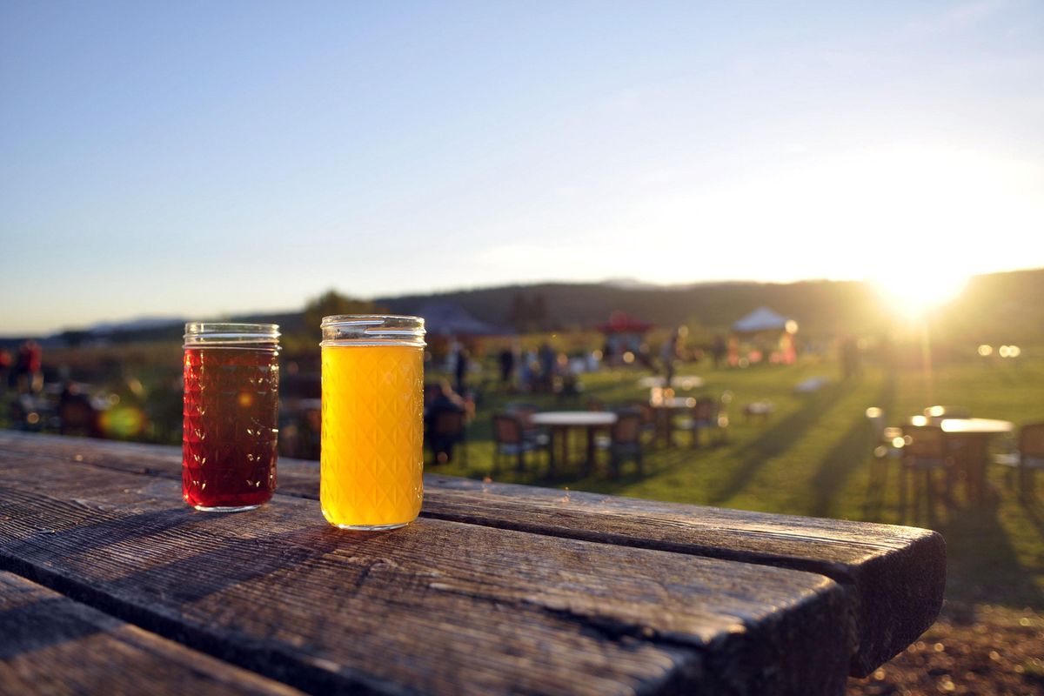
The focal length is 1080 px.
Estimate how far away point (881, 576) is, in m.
0.64
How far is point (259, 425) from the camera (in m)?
0.74
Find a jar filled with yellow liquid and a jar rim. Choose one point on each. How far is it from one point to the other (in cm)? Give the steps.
Jar filled with yellow liquid: at (371, 422), depth ≈ 70.0 cm
Jar rim: at (371, 330), depth ≈ 70.4 cm
Offset across the image ≈ 5.9 cm
Depth offset = 70.4 − 70.0 = 0.4 cm
Total distance = √(offset across the image² + depth offset²) = √(5.9² + 0.4²) = 5.9 cm
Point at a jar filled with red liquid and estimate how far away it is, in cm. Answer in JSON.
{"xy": [230, 414], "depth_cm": 73.3}
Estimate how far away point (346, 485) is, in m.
0.69
